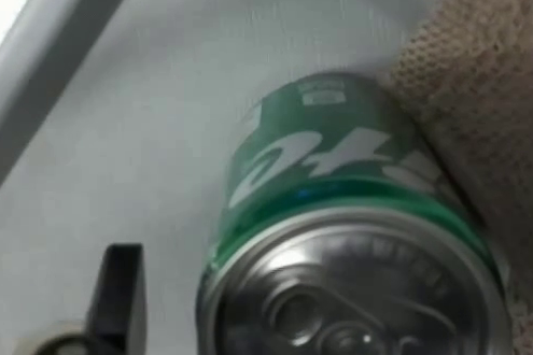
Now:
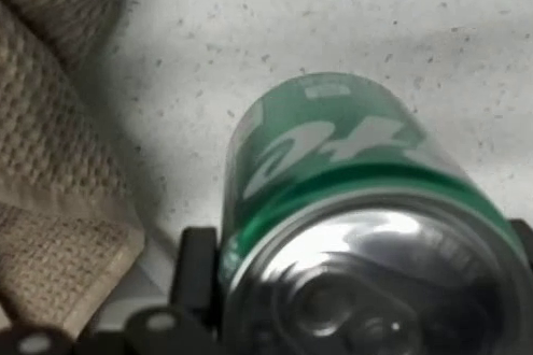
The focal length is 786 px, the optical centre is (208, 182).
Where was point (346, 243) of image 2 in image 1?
moved
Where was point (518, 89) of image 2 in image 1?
out of view
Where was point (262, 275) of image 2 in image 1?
moved
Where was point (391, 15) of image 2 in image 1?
out of view
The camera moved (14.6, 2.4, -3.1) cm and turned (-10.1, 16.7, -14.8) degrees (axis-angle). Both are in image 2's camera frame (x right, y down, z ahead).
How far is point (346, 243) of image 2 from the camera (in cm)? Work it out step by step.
Same point in image 1: it moved, so can't triangulate
Estimated depth ≈ 13.8 cm
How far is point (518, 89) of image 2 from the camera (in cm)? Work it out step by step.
Same point in image 1: out of view, so can't triangulate
Estimated depth ≈ 31.2 cm
